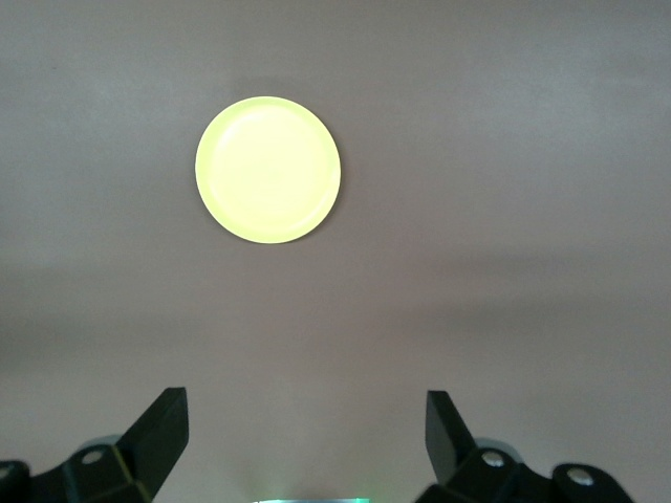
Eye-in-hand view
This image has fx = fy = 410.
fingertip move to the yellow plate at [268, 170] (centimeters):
left by 7.6, up by 12.5, forward by 38.6
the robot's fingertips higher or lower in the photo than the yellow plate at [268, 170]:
lower
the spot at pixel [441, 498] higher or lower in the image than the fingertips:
lower
